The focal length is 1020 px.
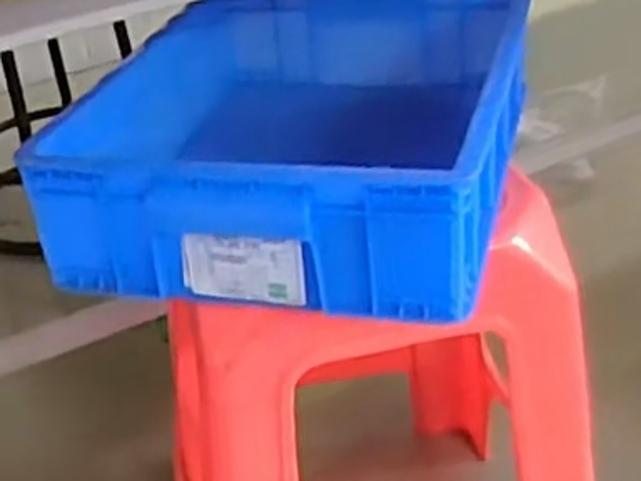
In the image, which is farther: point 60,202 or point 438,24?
point 438,24

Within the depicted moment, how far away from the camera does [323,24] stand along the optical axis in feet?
3.073

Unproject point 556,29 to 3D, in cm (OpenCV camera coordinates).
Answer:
(46.9, -42.0, 206.0)

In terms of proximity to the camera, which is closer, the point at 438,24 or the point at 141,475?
the point at 438,24

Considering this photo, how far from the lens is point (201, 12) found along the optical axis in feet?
2.971

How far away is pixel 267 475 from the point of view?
754 millimetres

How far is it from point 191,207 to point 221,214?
2.0 centimetres

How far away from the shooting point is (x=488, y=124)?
2.068ft

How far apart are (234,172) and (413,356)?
566 millimetres

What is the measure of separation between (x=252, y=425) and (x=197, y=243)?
0.512ft

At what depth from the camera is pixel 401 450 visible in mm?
1150

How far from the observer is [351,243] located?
61.3cm

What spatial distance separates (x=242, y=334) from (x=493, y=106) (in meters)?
0.225

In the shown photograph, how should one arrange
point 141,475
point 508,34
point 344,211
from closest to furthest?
point 344,211 < point 508,34 < point 141,475

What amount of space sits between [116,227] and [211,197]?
0.076 metres

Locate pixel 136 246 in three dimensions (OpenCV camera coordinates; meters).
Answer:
(-0.121, 0.004, 0.662)

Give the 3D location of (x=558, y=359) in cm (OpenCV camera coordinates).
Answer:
(17.6, 8.8, 76.4)

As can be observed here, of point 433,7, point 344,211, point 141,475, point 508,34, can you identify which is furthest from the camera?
point 141,475

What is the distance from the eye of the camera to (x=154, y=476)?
1120mm

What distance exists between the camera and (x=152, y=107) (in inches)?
30.67

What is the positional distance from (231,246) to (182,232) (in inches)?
1.32

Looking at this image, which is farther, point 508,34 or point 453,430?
point 453,430

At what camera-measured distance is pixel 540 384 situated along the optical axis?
766 mm
